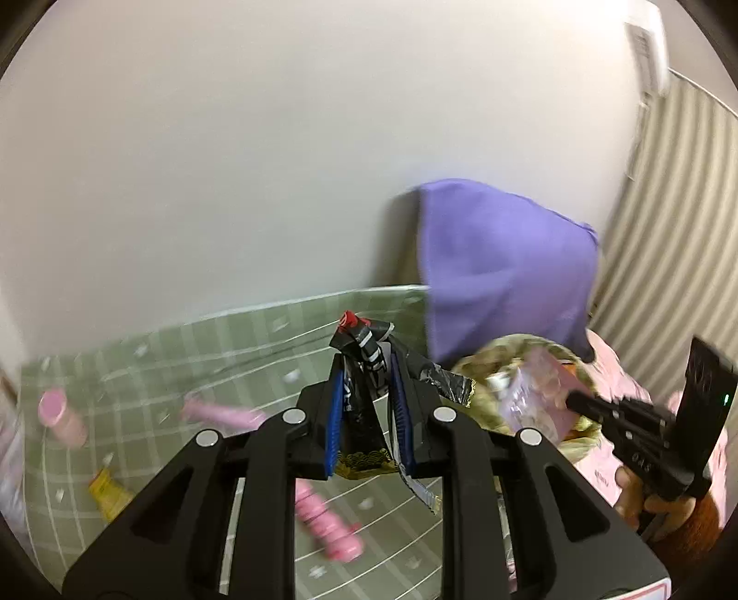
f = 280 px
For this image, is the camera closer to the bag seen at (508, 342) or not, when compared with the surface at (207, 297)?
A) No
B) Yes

A

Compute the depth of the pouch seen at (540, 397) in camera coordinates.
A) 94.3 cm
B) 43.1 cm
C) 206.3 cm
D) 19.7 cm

D

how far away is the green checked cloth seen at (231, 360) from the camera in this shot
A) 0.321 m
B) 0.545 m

A

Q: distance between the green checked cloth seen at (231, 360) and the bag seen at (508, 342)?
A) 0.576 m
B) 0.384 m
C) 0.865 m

B

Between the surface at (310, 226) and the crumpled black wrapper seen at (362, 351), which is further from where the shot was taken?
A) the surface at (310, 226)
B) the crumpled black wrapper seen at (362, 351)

A

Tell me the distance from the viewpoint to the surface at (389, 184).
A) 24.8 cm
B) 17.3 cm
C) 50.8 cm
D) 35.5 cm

D

